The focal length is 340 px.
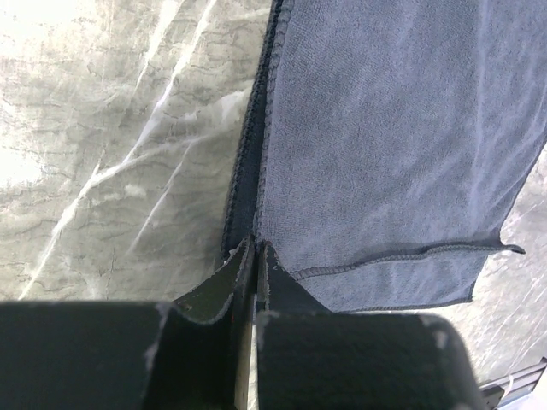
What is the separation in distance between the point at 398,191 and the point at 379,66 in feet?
0.264

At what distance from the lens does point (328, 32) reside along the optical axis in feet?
0.515

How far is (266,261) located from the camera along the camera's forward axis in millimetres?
113

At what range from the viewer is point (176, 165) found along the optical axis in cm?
15.1

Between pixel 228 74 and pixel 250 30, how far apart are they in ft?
0.070

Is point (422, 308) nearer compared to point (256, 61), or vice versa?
point (256, 61)

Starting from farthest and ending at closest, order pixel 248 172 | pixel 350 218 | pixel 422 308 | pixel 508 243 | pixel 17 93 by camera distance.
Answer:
pixel 508 243
pixel 422 308
pixel 350 218
pixel 248 172
pixel 17 93

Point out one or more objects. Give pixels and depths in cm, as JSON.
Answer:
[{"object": "slate-blue towel", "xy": [385, 154], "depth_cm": 20.0}]

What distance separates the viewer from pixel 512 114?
0.249 m

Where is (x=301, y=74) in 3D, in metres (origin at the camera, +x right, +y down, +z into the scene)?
(0.014, -0.063, 0.159)

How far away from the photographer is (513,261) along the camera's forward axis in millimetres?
378

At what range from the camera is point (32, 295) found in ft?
0.459

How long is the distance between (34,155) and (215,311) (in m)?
0.100

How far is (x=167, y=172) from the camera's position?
0.491 ft

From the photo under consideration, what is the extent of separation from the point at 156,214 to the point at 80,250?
0.114ft

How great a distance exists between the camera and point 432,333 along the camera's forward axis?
32mm

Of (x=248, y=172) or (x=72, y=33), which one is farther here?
(x=248, y=172)

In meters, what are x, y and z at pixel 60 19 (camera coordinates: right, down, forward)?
(-0.073, -0.064, 0.113)
